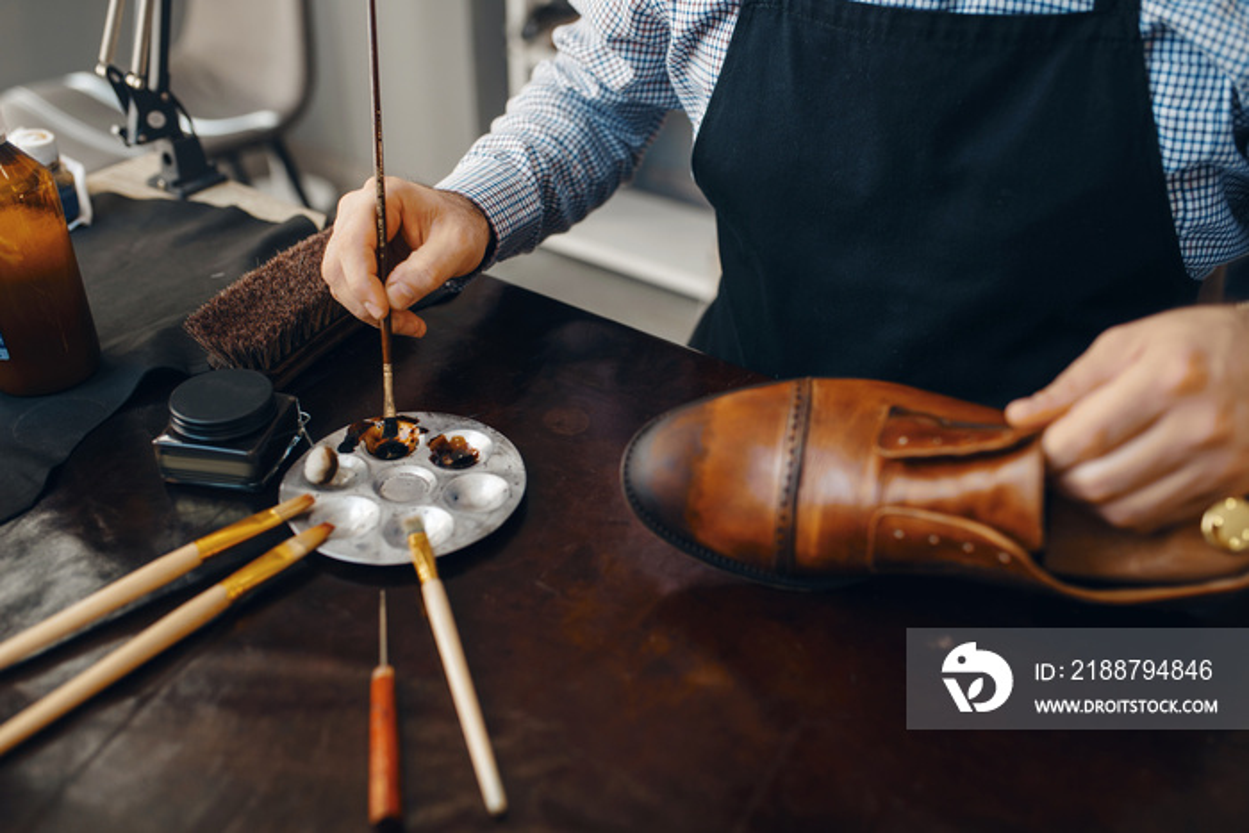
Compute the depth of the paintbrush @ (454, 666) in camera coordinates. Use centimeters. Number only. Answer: 58.3
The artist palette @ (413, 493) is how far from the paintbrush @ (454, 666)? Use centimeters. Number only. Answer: 13.9
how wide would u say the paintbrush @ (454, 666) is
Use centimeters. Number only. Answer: 1.1
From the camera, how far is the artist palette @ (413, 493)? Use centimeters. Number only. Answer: 69.1
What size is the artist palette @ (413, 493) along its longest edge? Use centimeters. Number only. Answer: 13.7
